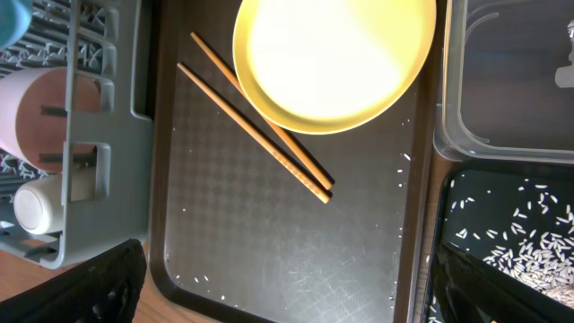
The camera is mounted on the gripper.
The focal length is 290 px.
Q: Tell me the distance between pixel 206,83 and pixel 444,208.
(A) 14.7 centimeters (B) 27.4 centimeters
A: (B) 27.4 centimeters
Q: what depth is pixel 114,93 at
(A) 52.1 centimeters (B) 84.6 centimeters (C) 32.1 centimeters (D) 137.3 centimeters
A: (C) 32.1 centimeters
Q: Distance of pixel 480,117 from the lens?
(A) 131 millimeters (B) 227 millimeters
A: (B) 227 millimeters
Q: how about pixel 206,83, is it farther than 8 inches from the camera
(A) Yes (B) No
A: (A) Yes
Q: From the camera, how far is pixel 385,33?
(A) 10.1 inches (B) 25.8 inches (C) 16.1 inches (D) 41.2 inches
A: (A) 10.1 inches
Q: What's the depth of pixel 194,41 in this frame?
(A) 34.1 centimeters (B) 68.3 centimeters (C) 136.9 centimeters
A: (A) 34.1 centimeters
